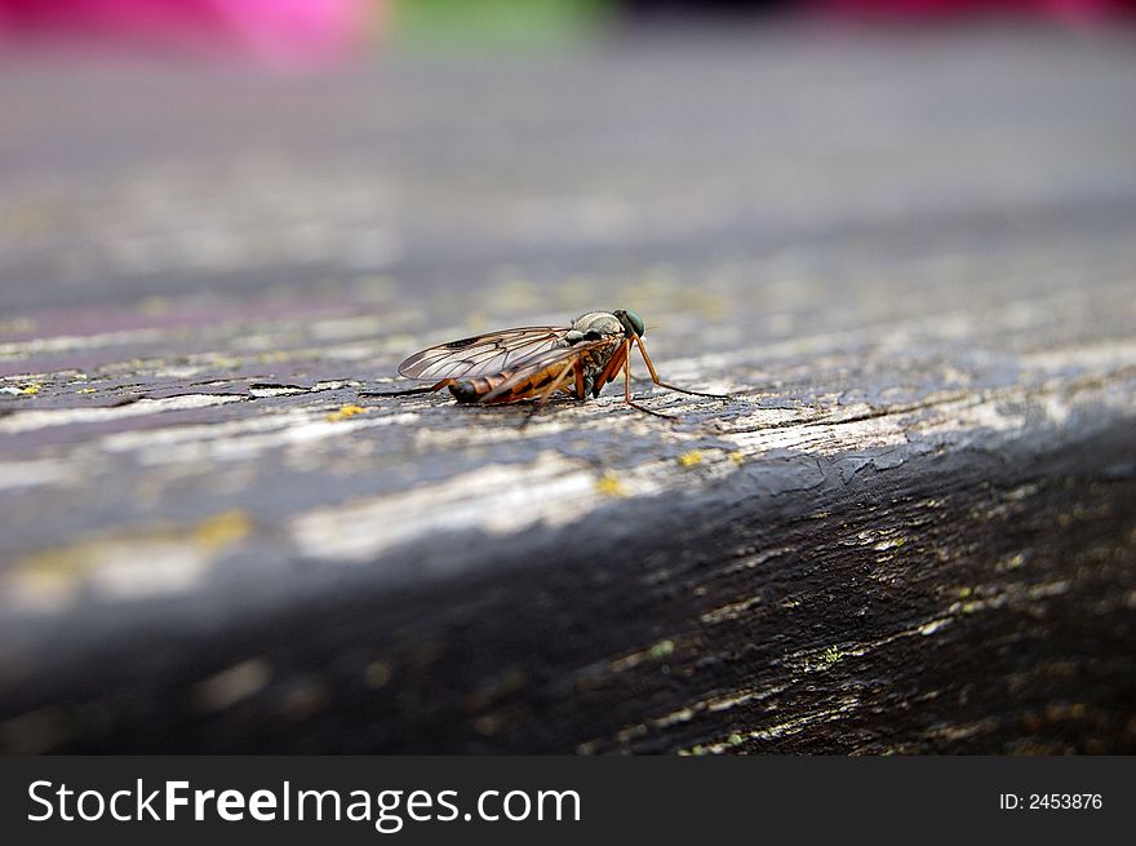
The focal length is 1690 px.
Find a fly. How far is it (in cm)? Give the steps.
Location: (537, 363)
Opposite edges: (364, 394), (726, 397)
Size in pixels = √((726 − 364)² + (397 − 394)²) = 362 px
True size ≈ 2.1 cm
Distance from the camera = focal length × true size / size in pixels = 1690 × 2.1 / 362 = 9.8 cm
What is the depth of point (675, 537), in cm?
7.7
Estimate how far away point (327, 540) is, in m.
0.070
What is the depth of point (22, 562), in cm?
6.6
